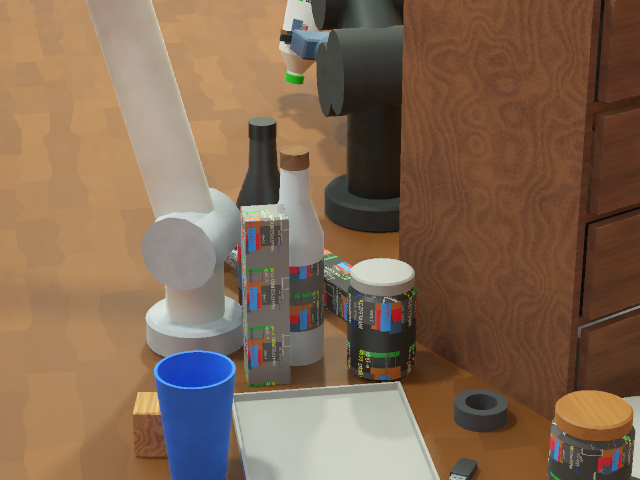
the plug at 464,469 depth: 1.4 m
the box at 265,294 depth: 1.6 m
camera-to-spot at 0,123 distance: 2.4 m
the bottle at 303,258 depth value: 1.6 m
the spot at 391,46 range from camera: 1.9 m
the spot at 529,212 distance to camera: 1.5 m
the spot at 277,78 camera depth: 2.6 m
